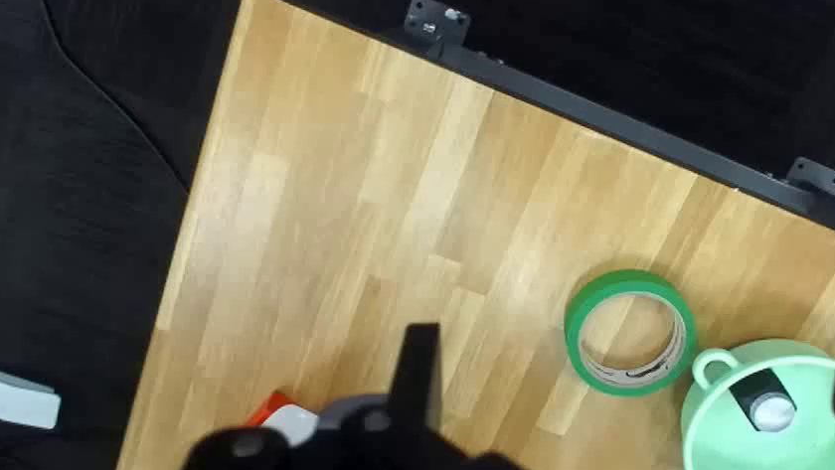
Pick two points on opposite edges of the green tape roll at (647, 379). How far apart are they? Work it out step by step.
True size ≈ 10.2 cm
Edge pixels: (620, 270), (640, 395)
Size in pixels = sqrt((640 - 620)^2 + (395 - 270)^2) = 127 px
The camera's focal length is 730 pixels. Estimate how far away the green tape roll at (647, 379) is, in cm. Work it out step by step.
Depth = focal length * true size / size in pixels = 730 * 10.2 / 127 = 58.6 cm
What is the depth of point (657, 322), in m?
0.583
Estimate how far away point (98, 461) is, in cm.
162.3
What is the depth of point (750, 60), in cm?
126.3
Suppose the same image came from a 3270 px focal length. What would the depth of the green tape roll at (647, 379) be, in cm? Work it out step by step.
Depth = focal length * true size / size in pixels = 3270 * 10.2 / 127 = 262.6 cm
